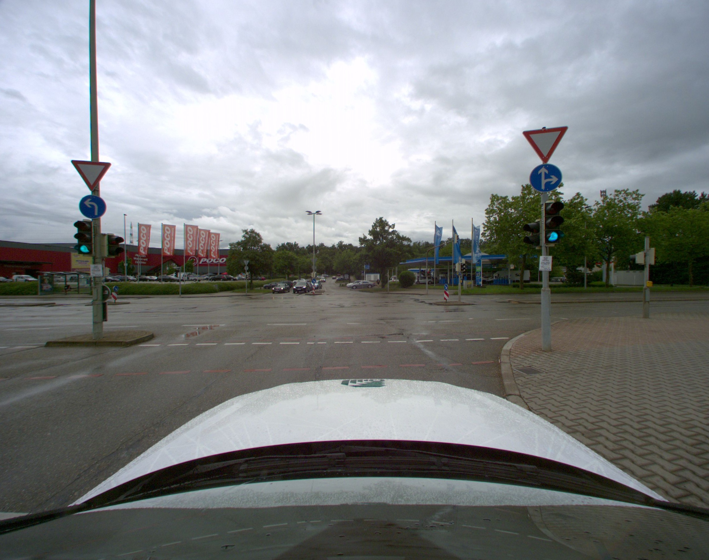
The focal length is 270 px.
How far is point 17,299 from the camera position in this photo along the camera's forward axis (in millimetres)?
29961

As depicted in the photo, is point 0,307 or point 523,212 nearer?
point 0,307

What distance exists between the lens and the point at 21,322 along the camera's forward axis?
11187 millimetres

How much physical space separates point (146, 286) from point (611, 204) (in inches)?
2282

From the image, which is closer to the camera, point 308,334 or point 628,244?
point 308,334

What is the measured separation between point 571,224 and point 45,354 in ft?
112

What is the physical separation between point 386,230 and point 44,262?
98.2 metres

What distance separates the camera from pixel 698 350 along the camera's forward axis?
16.8ft

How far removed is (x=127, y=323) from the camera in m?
10.7

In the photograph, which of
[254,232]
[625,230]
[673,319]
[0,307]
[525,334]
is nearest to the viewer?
[525,334]

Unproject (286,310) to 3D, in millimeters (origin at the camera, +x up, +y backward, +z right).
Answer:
(-1797, -15046, -4159)

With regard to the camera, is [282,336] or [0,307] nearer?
[282,336]

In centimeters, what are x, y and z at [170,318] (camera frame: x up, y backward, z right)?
(-178, -1176, -840)

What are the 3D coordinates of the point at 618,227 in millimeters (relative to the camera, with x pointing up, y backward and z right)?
(5679, -30068, 29388)

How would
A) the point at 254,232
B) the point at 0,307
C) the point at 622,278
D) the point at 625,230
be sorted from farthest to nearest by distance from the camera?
1. the point at 622,278
2. the point at 254,232
3. the point at 625,230
4. the point at 0,307

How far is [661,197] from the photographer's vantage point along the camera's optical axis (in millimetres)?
47547

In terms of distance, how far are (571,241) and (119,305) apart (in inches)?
1555

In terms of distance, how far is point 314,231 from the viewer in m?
33.6

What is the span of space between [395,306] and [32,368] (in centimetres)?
1473

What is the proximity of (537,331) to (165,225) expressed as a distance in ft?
138

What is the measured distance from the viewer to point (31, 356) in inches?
226

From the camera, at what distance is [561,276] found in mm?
78845

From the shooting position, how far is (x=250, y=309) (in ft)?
53.0
